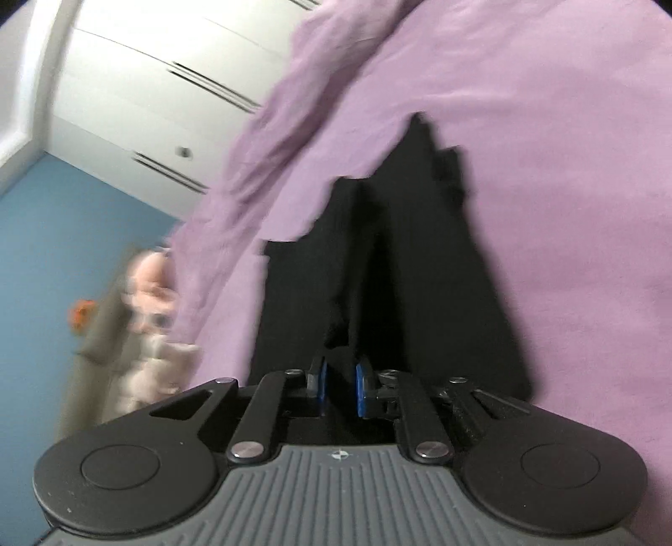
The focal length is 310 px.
pixel (107, 89) depth (from camera): 56.8 inches
pixel (485, 408) camera range: 2.9 inches
range to pixel (606, 278): 3.6 inches
depth at pixel (78, 221): 68.2 inches
depth at pixel (256, 212): 31.2 inches
depth reading for pixel (338, 148): 17.7 inches
measured depth of pixel (563, 397): 3.7 inches
